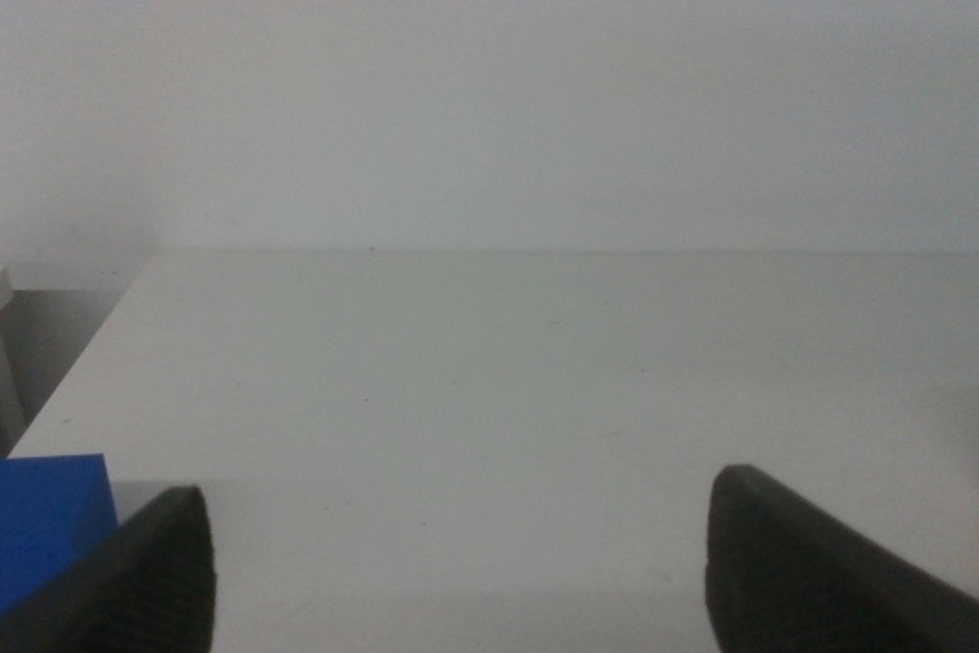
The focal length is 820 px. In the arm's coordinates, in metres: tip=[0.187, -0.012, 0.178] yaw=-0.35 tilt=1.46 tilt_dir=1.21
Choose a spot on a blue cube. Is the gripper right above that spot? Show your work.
Blue cube: pixel (28, 510)
Spot straight below the gripper: below the image
Offset right in the image ≈ -0.151 m
Offset up in the image ≈ 0.149 m
Image right, in the arm's axes = (cos(yaw), sin(yaw)) = (cos(-0.35), sin(-0.35)) = (0.939, -0.343)
Image up, in the arm's axes = (-sin(yaw), cos(yaw)) = (0.343, 0.939)
Move = offset right × image right + offset up × image up = -0.151 × (0.939, -0.343) + 0.149 × (0.343, 0.939) = (-0.091, 0.192) m
New position = tip + move = (0.187, -0.012) + (-0.091, 0.192) = (0.096, 0.180) m
Distance to move = √((-0.091)² + 0.192²) = 0.212 m
Lined up (within 0.02 m)? 0.212 ≥ 0.02, so no
